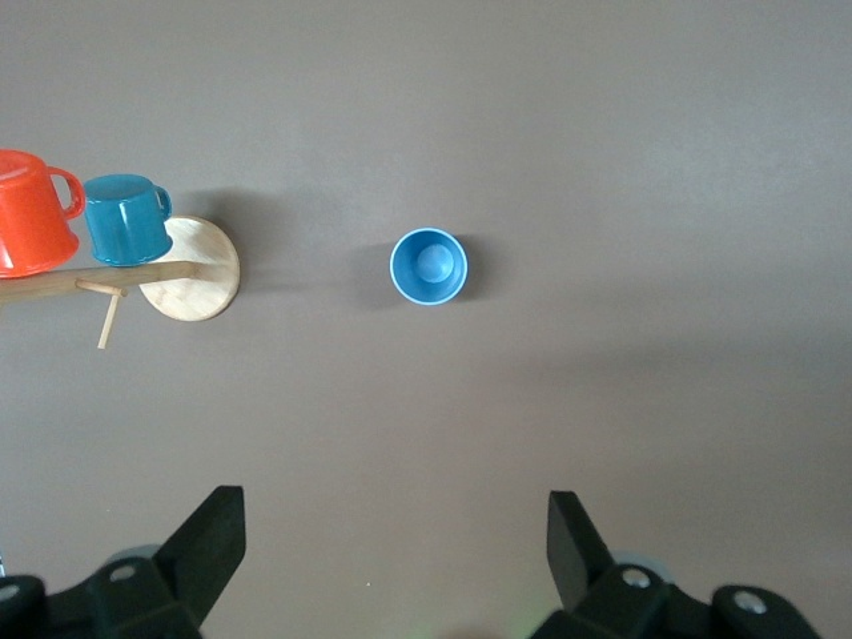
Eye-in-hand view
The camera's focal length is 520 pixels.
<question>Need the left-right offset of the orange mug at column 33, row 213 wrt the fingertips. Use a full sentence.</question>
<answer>Relative to the jaws, the side-to-side position of the orange mug at column 33, row 213 is 27.8 cm left.</answer>
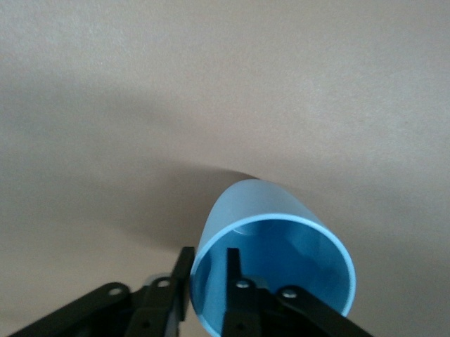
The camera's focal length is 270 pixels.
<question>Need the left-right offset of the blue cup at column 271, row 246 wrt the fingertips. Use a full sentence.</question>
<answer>Relative to the jaws, the side-to-side position of the blue cup at column 271, row 246 is 4.4 cm right.</answer>
